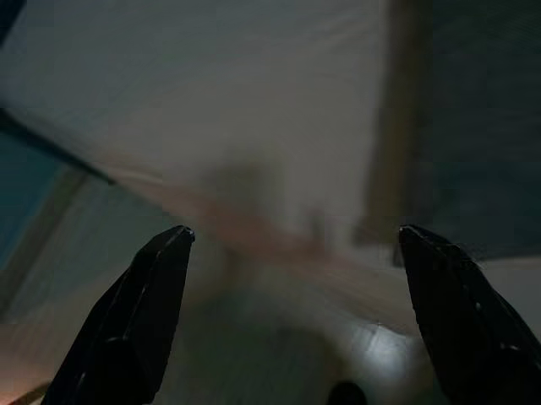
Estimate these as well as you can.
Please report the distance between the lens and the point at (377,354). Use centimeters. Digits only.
67.5

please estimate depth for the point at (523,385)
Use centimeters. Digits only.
7.8

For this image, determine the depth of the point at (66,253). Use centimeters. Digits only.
87.9

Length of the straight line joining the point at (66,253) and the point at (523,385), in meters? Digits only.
1.003

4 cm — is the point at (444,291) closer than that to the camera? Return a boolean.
False

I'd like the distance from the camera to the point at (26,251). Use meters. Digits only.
0.855

